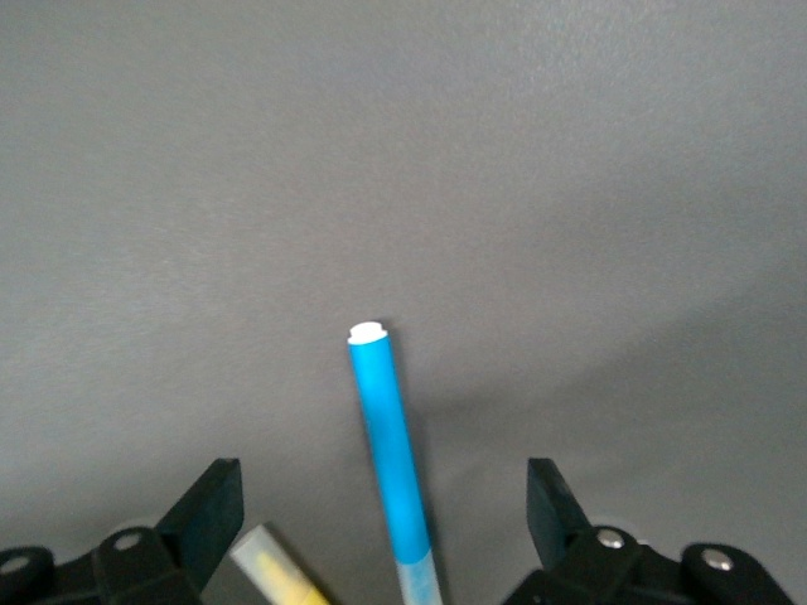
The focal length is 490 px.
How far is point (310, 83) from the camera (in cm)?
18.9
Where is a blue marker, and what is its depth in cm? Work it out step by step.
Location: (368, 343)
Edges: (376, 468), (412, 461)
Size in the image = sqrt((412 - 376)**2 + (468 - 461)**2) = 37 px
Physical size ~ 1.5 cm
Depth = focal length * physical size / size in the image = 490 * 1.5 / 37 = 19.9 cm
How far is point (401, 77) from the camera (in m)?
0.19
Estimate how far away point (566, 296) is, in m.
0.19
